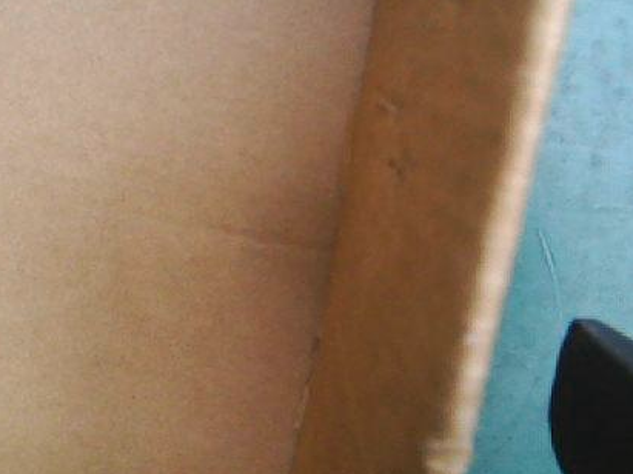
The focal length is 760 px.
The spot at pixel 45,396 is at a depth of 19 centimetres.
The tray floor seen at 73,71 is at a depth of 17 centimetres.
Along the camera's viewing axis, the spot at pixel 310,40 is 17 centimetres out.
